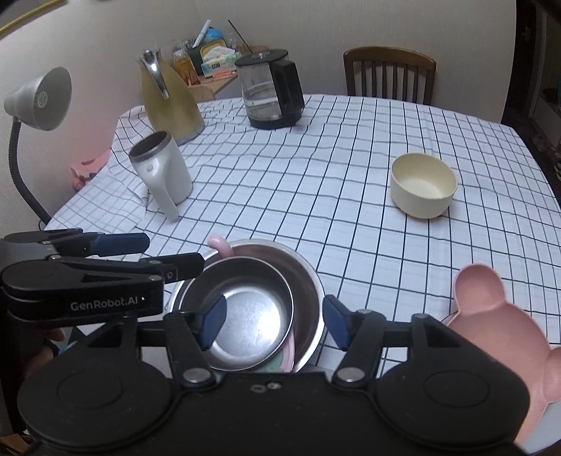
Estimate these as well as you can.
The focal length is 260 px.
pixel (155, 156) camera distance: 40.0 centimetres
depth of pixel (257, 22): 99.0 centimetres
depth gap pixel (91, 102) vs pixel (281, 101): 12.0 centimetres
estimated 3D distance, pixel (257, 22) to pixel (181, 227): 121.3 centimetres
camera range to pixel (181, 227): 46.0 centimetres
